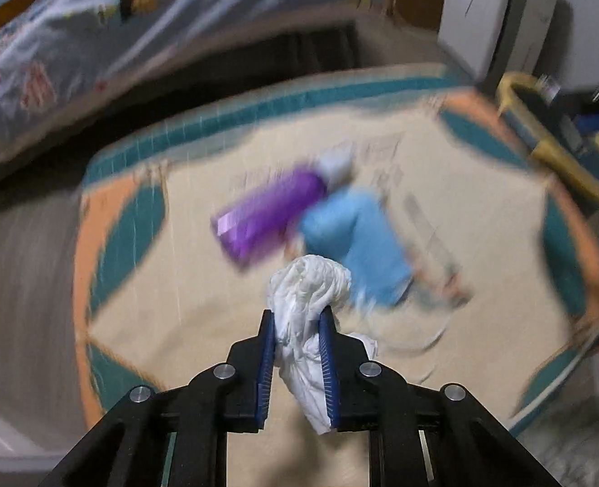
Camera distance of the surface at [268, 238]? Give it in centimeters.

19.8

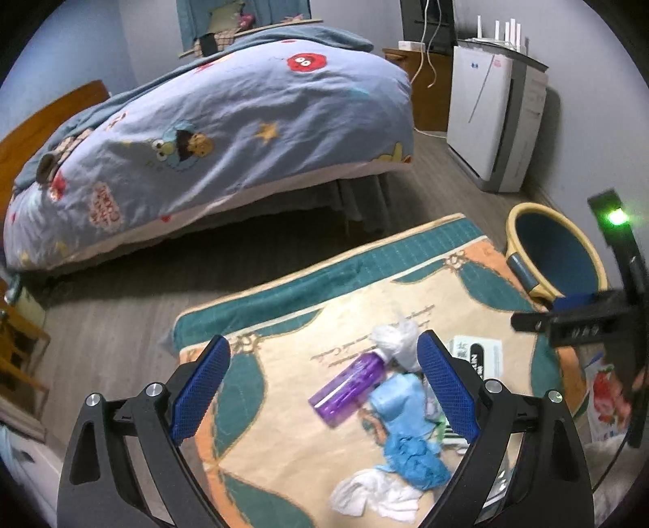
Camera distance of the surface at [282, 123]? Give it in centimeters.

39.9

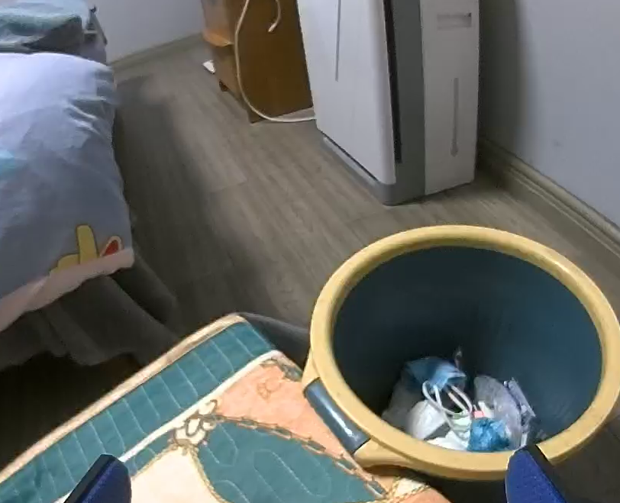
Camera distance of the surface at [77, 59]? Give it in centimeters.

46.9

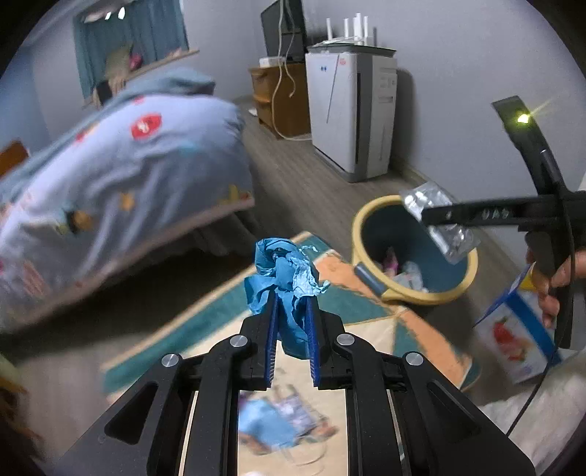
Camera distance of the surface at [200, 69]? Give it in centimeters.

194.9

